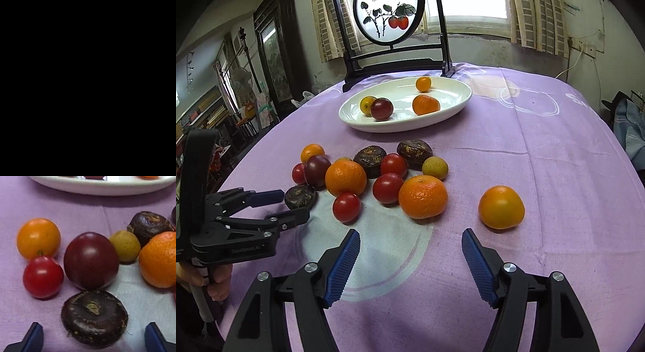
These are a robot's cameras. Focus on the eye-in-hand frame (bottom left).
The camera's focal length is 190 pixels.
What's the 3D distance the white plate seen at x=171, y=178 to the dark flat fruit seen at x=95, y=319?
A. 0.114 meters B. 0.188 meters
B.
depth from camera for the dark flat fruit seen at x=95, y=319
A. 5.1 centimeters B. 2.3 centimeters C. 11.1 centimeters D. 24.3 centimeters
C.
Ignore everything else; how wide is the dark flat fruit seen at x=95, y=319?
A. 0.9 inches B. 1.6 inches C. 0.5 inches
B.
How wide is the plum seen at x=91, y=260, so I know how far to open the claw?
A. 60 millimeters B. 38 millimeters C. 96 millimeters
B.
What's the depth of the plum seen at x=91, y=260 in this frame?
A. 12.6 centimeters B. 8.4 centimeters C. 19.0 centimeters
A.
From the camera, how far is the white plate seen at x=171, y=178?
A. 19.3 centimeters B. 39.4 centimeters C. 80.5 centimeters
A.
